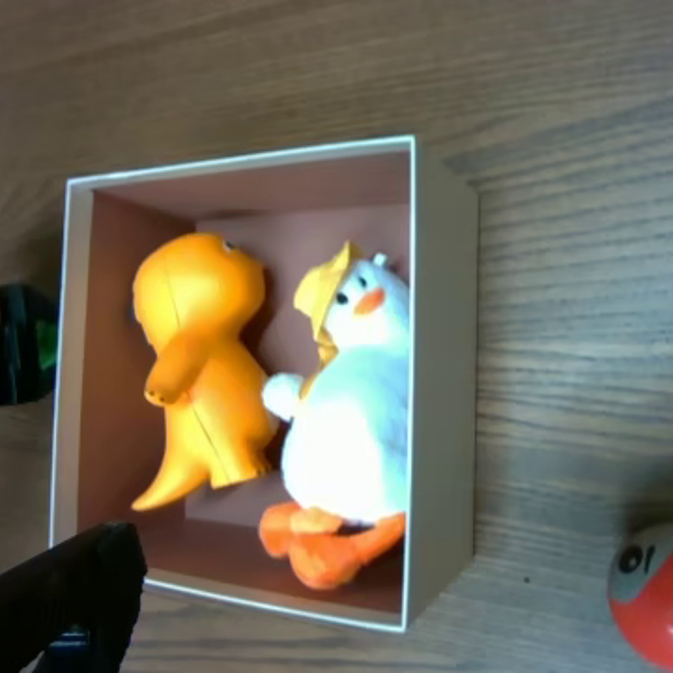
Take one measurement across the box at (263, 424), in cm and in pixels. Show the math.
Real size ~ 19.5 cm
Edge pixels: (259, 607), (270, 153)
Size in the image = sqrt((270 - 259)**2 + (607 - 153)**2) = 454 px
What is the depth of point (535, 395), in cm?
30.4
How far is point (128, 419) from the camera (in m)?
0.34
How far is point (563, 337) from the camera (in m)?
0.30
